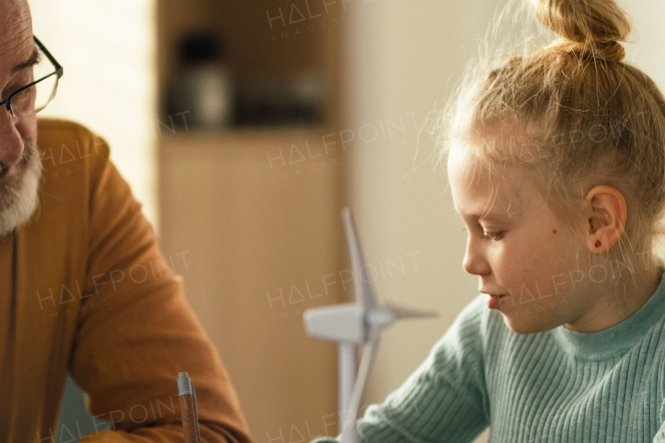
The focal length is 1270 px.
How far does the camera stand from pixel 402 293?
10.4ft

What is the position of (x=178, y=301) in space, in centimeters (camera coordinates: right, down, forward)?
(-19, 10, 158)

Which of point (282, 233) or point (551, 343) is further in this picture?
point (282, 233)

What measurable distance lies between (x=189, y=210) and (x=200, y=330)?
4.81 ft

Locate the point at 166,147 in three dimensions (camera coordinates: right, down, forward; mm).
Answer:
(-394, -177, 3013)

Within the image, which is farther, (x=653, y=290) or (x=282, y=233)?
(x=282, y=233)

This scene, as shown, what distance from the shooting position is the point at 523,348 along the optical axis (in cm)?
138

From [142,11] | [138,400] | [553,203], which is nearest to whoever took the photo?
[553,203]

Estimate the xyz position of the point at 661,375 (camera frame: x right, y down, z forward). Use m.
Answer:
(0.31, 0.15, 1.23)

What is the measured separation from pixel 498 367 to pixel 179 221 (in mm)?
1717

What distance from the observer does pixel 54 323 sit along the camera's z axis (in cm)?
159

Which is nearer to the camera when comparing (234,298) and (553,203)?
(553,203)

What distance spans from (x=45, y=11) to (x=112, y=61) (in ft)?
0.62

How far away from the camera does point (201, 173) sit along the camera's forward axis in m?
3.04

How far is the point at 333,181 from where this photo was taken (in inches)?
127

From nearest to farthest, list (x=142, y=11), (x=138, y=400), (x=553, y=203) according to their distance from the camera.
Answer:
(x=553, y=203) → (x=138, y=400) → (x=142, y=11)

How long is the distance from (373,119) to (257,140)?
0.96 feet

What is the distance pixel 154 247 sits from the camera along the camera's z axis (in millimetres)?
1647

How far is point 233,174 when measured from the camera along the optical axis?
3080 millimetres

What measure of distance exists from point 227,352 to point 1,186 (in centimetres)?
165

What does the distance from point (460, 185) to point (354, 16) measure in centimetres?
197

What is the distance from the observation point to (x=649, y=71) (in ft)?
8.89

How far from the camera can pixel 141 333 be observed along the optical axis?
1.54 metres
